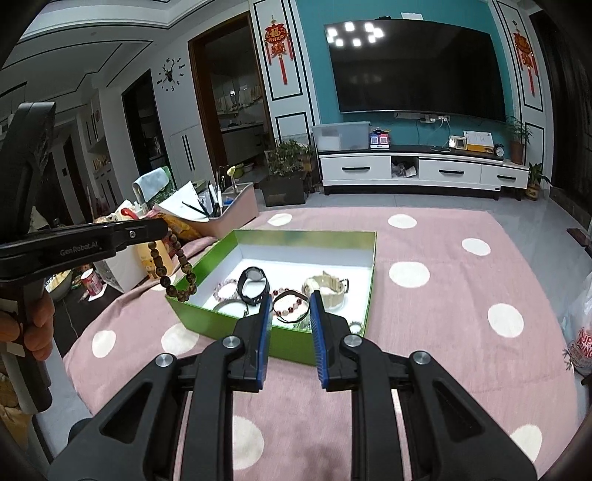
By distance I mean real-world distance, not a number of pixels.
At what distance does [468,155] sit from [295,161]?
1.576m

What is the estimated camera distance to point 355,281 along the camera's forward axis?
36.2cm

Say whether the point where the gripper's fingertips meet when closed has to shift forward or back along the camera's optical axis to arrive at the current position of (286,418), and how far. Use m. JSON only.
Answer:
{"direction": "forward", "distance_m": 0.059}

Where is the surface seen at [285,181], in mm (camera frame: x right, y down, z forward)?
(-61, -495, 1886)

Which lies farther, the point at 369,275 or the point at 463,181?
the point at 463,181

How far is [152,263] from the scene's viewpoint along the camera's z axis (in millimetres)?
440

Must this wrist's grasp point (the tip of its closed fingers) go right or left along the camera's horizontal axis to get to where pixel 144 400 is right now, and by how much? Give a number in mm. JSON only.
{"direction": "left", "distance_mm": 48}

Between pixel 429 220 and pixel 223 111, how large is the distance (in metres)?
4.280

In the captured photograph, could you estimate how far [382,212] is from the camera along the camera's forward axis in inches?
22.17

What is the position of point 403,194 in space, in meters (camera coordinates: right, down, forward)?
(0.958, -0.391, 1.780)

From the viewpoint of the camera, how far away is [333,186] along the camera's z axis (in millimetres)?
1967

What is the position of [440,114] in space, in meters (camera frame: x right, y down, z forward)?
(1.319, -1.123, 1.483)

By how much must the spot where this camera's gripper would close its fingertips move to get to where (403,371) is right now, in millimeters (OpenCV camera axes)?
(37, 9, -67)

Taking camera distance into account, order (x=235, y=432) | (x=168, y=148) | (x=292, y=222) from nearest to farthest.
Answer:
(x=235, y=432)
(x=292, y=222)
(x=168, y=148)

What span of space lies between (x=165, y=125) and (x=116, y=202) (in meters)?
1.689

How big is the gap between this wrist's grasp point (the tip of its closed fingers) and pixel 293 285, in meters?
0.256

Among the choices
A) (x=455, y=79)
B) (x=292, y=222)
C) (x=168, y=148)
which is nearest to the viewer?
(x=292, y=222)

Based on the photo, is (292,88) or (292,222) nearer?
(292,222)

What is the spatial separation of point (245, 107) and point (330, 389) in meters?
4.566

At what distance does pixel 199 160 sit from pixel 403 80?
251.4cm

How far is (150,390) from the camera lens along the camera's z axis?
5.1cm

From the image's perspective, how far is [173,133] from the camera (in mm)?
2560

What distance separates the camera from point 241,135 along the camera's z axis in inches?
130.87

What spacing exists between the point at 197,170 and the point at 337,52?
2.208 meters

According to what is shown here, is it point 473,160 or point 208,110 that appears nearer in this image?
point 473,160

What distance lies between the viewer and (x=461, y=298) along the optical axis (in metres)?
0.272

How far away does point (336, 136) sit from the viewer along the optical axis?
170.2 cm
